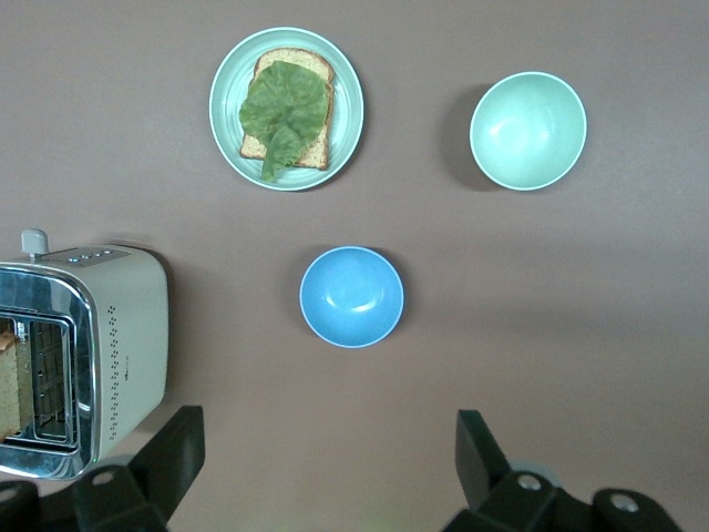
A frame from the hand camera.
What's the distance from my viewpoint to the blue bowl seen at (350, 287)? Reply in plain English. The range from the camera to the blue bowl seen at (350, 287) is 59.7 centimetres.
